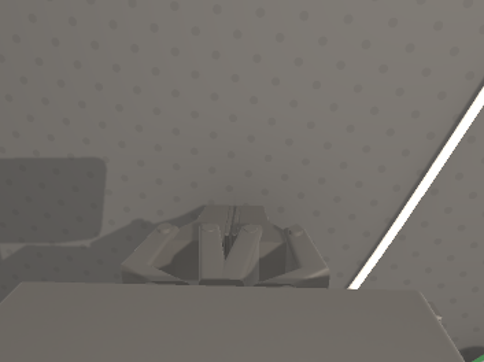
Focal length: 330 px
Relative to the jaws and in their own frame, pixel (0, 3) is eight centimetres to the left, eight centimetres up and one centimetre forward.
